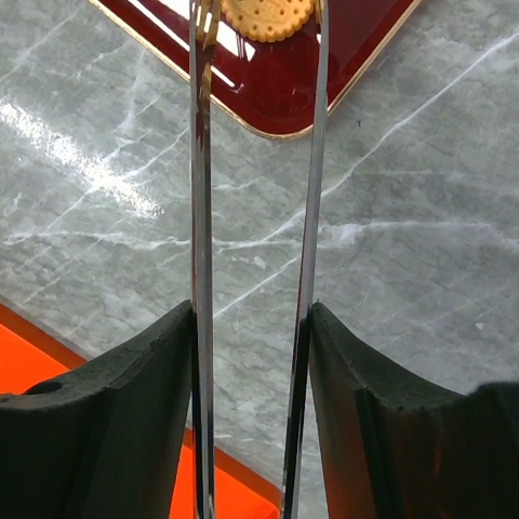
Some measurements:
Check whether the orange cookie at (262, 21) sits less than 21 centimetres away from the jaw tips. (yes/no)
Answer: yes
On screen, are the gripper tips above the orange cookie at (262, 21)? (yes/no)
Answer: no
